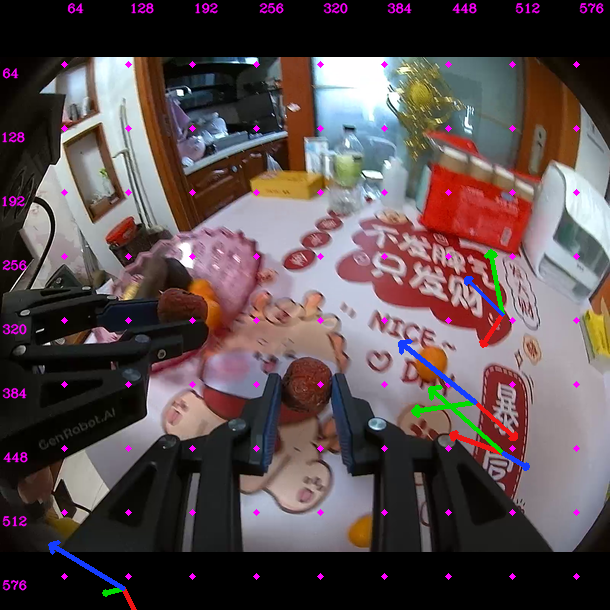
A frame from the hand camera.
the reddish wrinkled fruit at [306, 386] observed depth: 112 mm
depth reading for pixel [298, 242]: 420 mm
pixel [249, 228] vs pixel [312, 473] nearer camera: Pixel [312, 473]
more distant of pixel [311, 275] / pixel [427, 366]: Pixel [311, 275]
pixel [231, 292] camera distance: 315 mm
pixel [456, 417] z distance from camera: 209 mm
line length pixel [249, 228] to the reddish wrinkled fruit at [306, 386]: 441 mm
